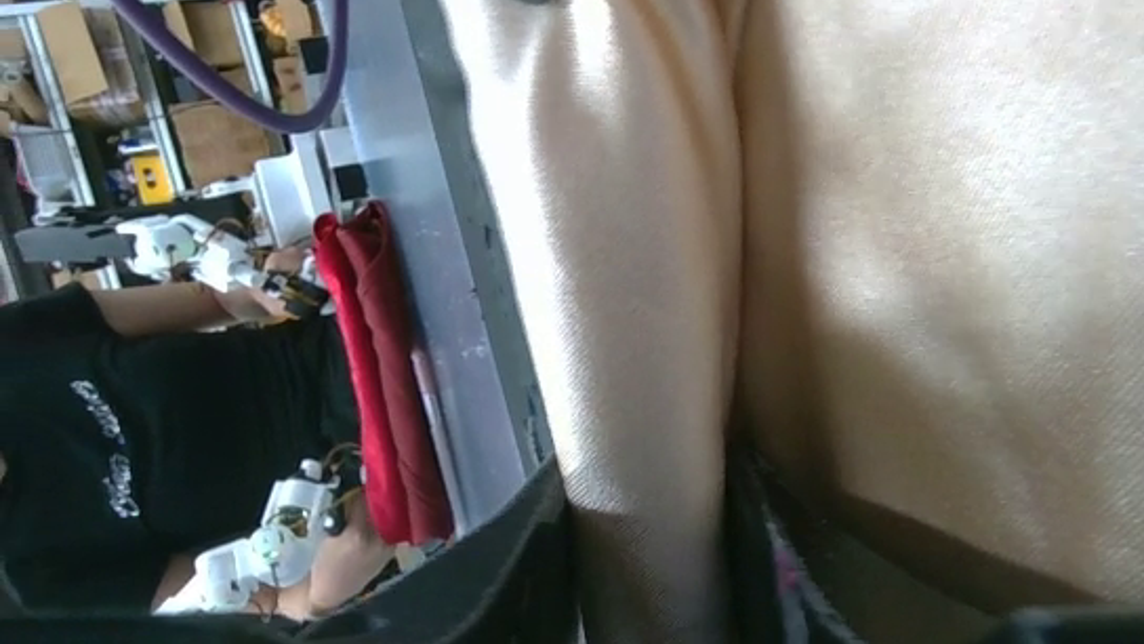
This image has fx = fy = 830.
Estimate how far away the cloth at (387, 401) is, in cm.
63.1
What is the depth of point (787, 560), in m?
0.092
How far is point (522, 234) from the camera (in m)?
0.111
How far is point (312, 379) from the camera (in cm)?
104.8
